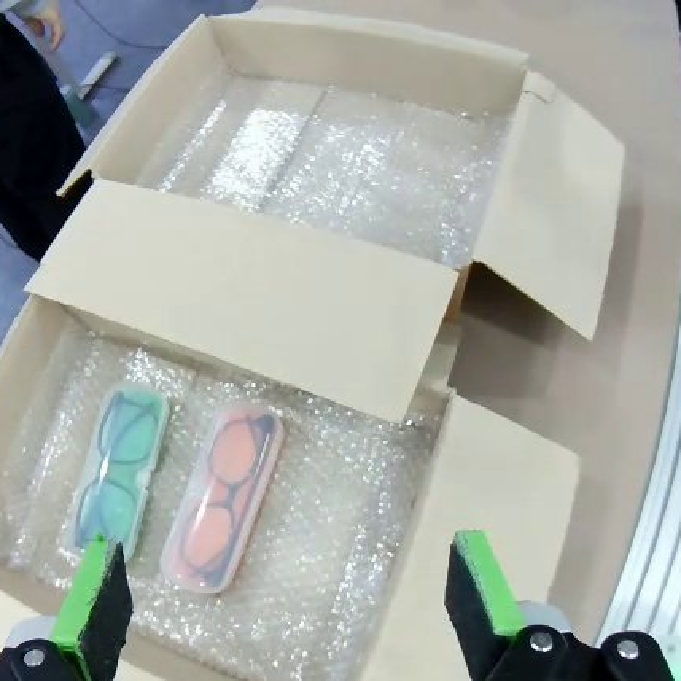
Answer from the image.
what's the real distance the bubble wrap near (371, 167) to the pink case near (223, 497)
A rough figure will do. -> That's roughly 36 cm.
So how long's the pink case? A rough figure will do. -> About 17 cm.
